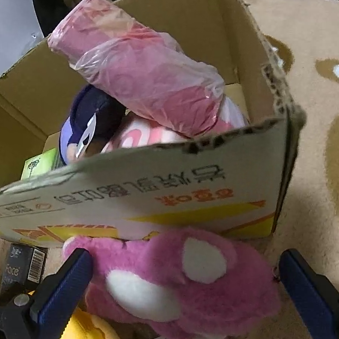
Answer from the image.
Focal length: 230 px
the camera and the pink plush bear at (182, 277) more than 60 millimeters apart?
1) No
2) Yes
2
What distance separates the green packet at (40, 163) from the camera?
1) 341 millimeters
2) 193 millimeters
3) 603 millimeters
2
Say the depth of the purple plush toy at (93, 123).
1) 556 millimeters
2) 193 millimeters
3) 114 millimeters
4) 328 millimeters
3
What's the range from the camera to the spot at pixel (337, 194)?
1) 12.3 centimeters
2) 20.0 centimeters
1
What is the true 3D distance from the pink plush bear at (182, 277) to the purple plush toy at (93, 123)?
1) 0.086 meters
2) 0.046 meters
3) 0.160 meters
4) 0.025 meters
1
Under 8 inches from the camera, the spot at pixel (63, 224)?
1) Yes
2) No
1
